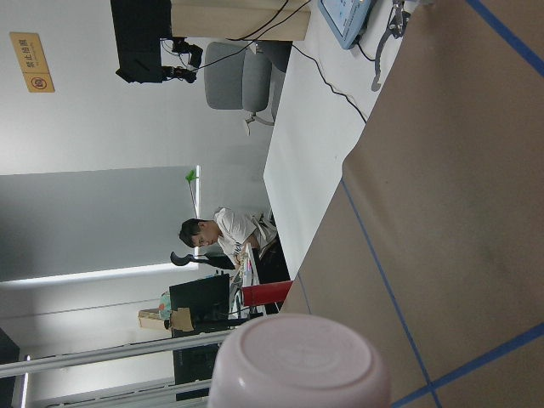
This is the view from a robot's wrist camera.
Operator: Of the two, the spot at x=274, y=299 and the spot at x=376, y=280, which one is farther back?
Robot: the spot at x=274, y=299
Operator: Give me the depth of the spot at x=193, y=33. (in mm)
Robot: 1116 millimeters
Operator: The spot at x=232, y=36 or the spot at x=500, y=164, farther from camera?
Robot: the spot at x=232, y=36
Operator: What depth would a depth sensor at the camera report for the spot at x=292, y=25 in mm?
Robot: 1159 millimeters
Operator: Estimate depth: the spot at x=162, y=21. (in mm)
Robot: 1067 millimeters
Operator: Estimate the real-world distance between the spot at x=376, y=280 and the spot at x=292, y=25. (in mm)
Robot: 819 millimeters
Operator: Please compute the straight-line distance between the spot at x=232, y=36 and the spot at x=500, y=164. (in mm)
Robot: 929 millimeters
